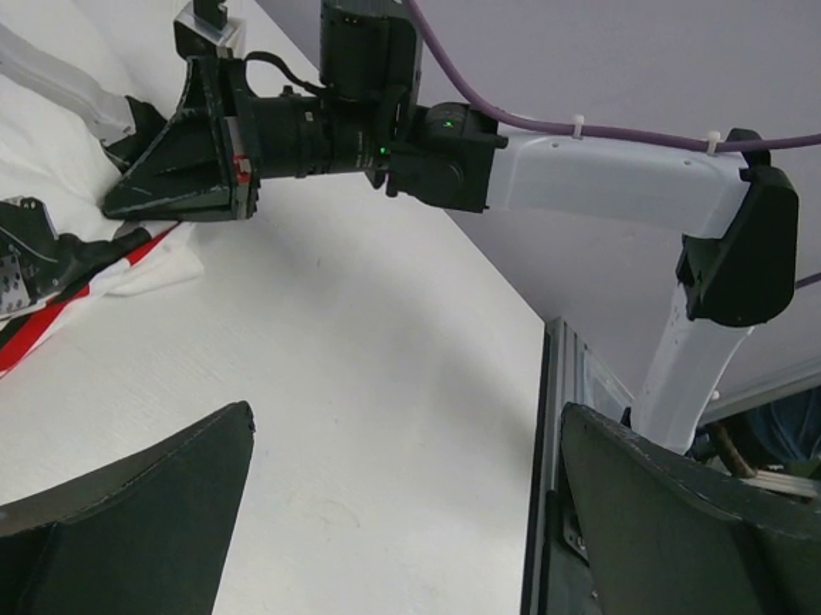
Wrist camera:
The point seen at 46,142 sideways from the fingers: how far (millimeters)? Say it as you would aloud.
Left two hundred eighteen millimetres
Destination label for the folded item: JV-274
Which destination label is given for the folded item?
The folded item's destination label is JV-274.
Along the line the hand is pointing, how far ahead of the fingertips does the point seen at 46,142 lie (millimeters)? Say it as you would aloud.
Two hundred twenty-three millimetres
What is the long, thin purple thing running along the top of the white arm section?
It is a cable, held to the arm with small pale ties.
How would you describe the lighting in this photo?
The lighting is soft and fairly even, with only faint shadows on the white surface.
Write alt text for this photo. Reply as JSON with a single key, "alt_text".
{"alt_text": "A white and black robot arm reaches over a white table toward a white cloth with red and black stripes, seen from between two dark gripper fingers."}
